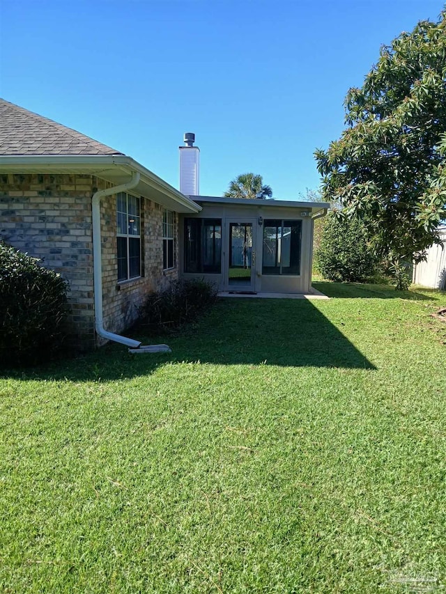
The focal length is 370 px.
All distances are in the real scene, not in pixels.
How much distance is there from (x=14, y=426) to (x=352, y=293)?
37.7ft

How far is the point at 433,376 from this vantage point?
4930mm

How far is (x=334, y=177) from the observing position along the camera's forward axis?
23.8ft

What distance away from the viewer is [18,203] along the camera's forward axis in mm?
5574

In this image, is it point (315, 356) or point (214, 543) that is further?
point (315, 356)

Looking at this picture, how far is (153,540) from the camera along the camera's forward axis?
212cm

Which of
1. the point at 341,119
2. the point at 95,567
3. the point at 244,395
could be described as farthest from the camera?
the point at 341,119

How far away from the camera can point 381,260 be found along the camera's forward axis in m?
16.1

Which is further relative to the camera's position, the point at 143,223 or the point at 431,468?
the point at 143,223

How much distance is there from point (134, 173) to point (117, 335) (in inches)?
102

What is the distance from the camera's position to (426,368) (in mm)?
5242

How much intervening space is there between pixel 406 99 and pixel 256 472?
639 centimetres

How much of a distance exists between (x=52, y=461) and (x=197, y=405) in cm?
147

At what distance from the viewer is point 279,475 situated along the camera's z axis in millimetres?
2734

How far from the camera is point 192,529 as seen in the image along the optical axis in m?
2.21

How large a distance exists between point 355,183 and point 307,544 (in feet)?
21.1

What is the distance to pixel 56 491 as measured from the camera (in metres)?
2.51

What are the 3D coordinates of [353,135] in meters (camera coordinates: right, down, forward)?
(2.41, -2.98, 6.75)

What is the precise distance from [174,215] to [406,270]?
10.2 meters

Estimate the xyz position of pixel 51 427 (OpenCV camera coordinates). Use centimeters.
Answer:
(-158, 120, 336)

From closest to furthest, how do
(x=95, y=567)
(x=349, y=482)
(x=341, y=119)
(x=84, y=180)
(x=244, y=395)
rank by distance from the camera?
(x=95, y=567) → (x=349, y=482) → (x=244, y=395) → (x=84, y=180) → (x=341, y=119)

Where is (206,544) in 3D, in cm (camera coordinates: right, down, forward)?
(-9, 142, 210)

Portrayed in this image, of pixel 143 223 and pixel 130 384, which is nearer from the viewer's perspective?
pixel 130 384
